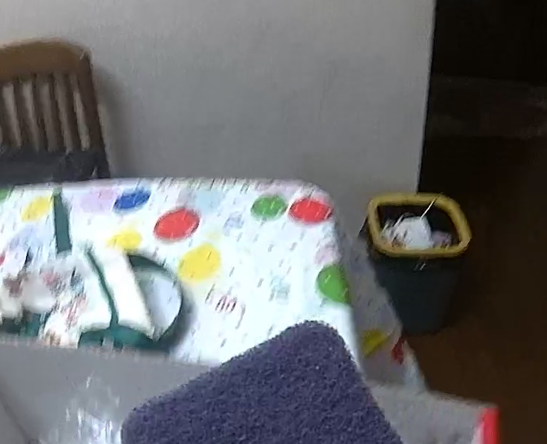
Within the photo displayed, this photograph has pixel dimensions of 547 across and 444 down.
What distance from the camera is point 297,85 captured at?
1.188 metres

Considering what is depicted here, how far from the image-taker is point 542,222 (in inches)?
67.11

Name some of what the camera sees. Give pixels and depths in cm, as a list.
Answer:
- bin (418, 262): 118.2 cm
- wooden chair (26, 106): 117.6 cm

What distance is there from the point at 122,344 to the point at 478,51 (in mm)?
2675

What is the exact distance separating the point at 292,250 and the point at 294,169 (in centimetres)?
86.0

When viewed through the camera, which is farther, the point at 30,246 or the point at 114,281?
the point at 30,246

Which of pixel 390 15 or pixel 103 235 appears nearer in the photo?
pixel 103 235

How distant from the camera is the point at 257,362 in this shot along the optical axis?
0.140m

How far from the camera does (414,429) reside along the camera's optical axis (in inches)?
8.72

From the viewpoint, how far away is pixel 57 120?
45.91 inches

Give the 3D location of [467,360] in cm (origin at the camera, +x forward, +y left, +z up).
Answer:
(124.5, -47.0, -32.4)

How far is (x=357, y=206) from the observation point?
1.368m

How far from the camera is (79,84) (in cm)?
105.9

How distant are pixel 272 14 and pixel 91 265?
0.841 m

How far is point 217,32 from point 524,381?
1.054 m

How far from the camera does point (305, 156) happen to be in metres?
1.285

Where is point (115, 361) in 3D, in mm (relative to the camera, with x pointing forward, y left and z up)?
(242, 74, -62)
